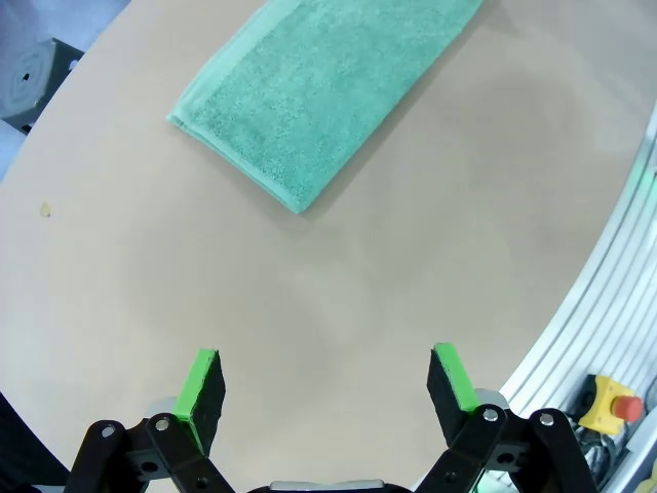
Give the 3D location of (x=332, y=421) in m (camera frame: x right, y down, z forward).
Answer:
(0.004, 0.158, 0.325)

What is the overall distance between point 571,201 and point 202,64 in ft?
1.33

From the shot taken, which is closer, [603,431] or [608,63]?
[608,63]

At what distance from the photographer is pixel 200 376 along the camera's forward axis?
0.381 feet

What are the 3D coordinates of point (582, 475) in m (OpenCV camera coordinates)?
(0.063, 0.055, 0.064)

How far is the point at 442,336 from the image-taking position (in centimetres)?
32.5

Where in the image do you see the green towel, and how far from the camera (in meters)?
(319, 92), 0.322 meters

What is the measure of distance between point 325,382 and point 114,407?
0.23 m

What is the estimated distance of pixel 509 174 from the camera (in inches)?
12.87

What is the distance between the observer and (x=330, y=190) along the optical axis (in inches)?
12.96

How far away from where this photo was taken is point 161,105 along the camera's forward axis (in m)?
0.33

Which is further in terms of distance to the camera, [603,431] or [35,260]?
[603,431]

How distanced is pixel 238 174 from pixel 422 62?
0.680ft

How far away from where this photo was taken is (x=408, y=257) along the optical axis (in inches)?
12.87

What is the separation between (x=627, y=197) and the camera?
45.7cm

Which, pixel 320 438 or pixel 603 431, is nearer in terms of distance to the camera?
pixel 320 438

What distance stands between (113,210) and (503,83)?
1.376 feet

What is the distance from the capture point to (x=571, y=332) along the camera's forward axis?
453 mm
